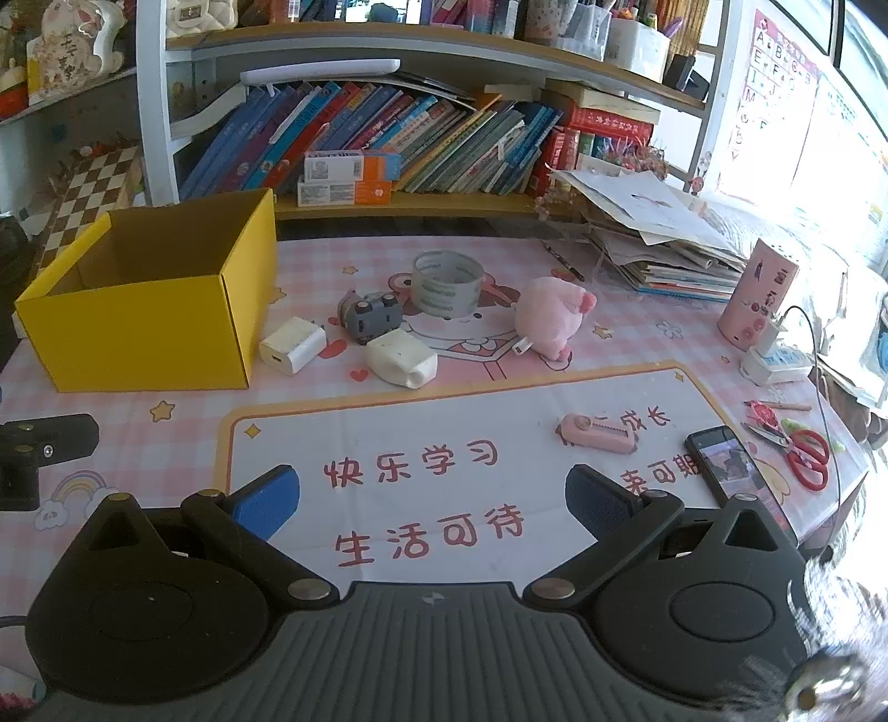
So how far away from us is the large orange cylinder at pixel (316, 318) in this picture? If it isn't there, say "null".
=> null
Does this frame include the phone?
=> Yes.
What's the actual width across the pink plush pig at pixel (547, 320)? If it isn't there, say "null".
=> A gripper closing on the pink plush pig at pixel (547, 320) needs an opening of about 6.9 cm.
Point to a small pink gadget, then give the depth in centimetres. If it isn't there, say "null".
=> (598, 436), 33.2 cm
